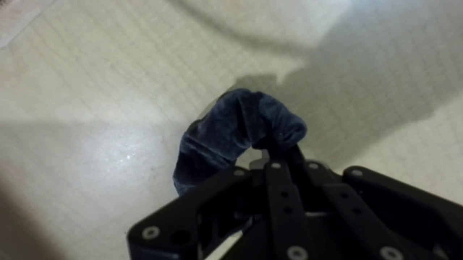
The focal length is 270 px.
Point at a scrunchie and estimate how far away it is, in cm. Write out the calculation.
Position in the image: (220, 134)
Edge pixels: (178, 154), (286, 107)
Apparent size = sqrt((286 - 178)^2 + (154 - 107)^2) = 118 px
Actual size ≈ 6.9 cm
Distance = focal length * actual size / apparent size = 270 * 6.9 / 118 = 15.8 cm
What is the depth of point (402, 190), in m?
0.11
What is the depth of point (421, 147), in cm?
18.9
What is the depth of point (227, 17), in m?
0.16
